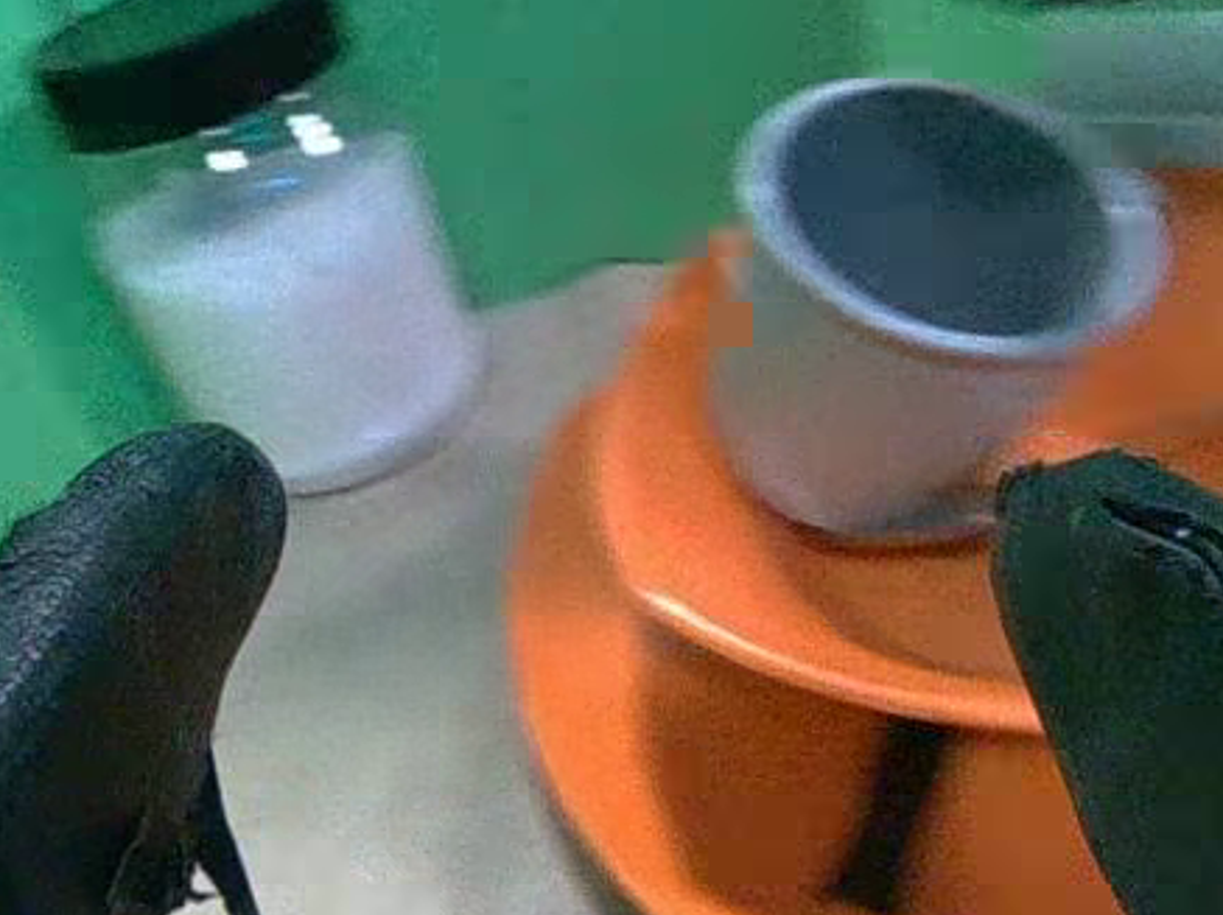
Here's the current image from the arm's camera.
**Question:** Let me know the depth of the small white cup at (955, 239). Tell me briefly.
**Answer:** It's 27.0 cm away.

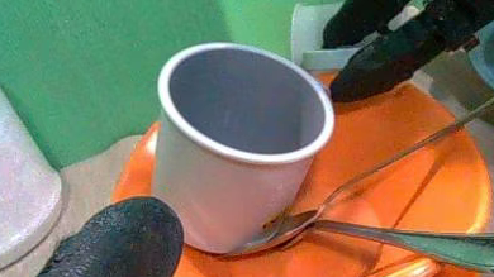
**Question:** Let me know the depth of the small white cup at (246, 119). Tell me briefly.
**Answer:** It's 28.1 cm away.

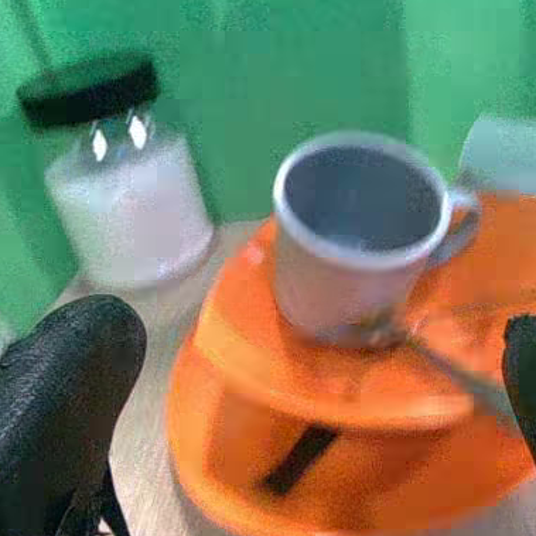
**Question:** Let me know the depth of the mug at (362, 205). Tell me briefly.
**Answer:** It's 31.1 cm away.

